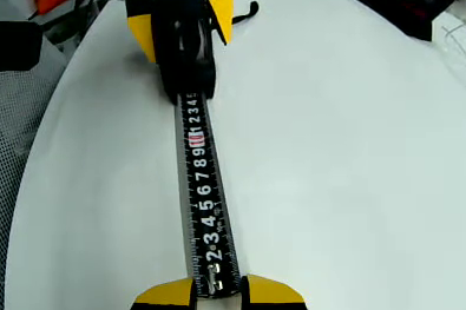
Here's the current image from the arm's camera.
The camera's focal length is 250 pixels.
how wide would u say the black tape measure at (205, 209) is
[centimetres]
2.4 centimetres or so.
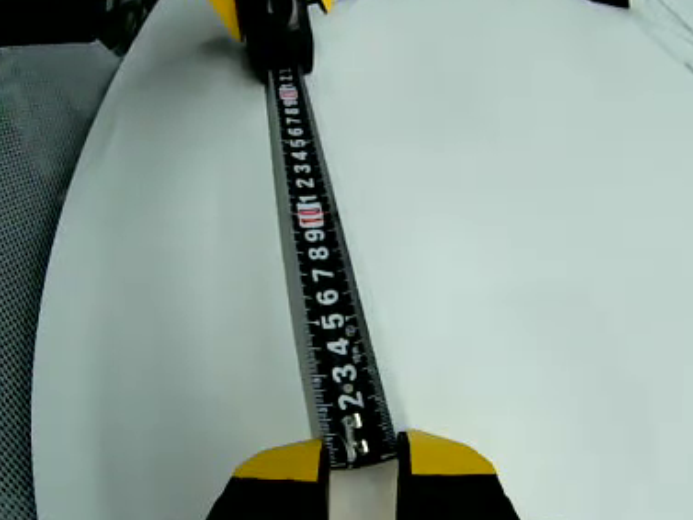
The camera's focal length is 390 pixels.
how wide would u say the tape measure at (342, 373) is
[centimetres]
2.6 centimetres or so.
